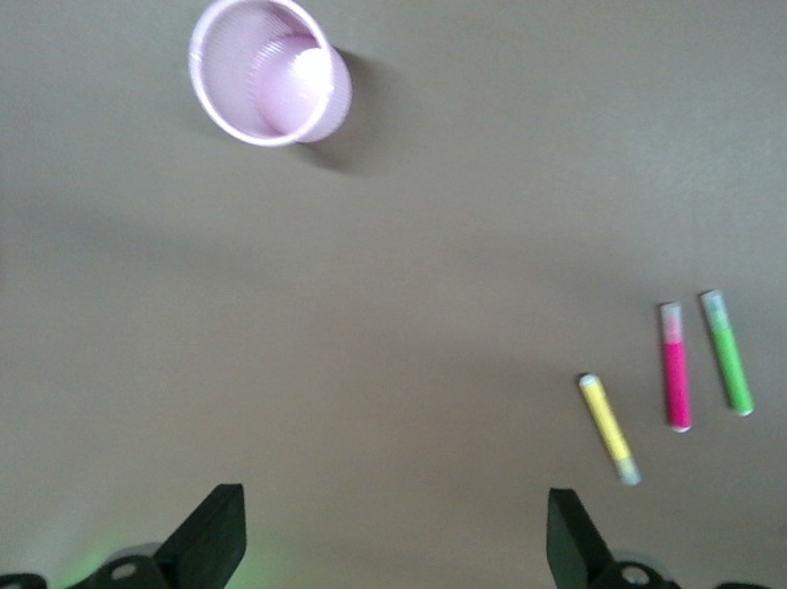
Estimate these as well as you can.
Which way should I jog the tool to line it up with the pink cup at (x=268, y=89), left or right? left
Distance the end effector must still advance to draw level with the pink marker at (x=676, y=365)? 31.7 cm
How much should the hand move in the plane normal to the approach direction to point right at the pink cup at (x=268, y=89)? 11.7 cm left, 22.6 cm up
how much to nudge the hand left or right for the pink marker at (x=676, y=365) 24.2 cm right
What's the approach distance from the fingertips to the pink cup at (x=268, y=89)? 26.1 cm
